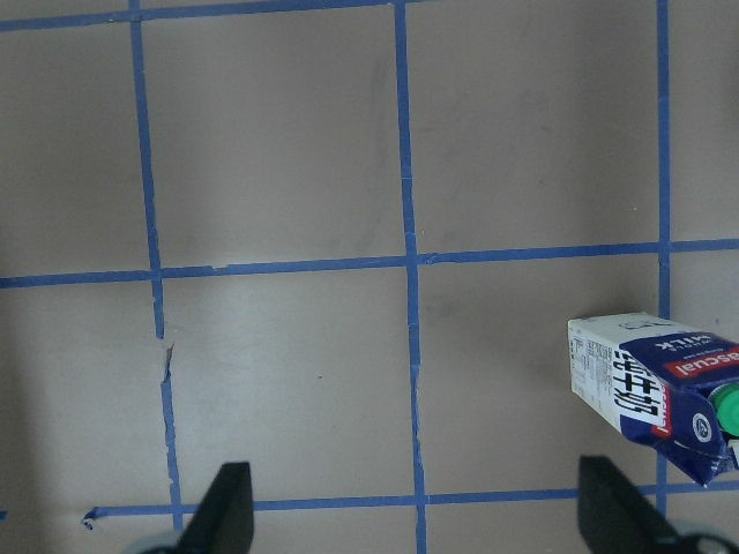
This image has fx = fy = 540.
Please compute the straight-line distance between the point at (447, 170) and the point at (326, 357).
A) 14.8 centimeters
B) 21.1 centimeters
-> B)
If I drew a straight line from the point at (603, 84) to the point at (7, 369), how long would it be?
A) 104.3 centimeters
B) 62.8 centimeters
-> B)
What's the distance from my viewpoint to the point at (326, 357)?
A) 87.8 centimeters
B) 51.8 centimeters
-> B)
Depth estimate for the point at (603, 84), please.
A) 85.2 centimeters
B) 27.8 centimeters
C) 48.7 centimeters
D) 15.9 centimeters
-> C)
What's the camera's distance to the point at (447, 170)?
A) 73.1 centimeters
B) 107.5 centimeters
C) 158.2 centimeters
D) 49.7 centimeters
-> D)
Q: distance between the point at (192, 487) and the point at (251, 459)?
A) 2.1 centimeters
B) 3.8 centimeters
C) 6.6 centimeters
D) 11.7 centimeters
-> C)
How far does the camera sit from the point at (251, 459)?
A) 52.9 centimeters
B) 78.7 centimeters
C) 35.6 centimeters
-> A)
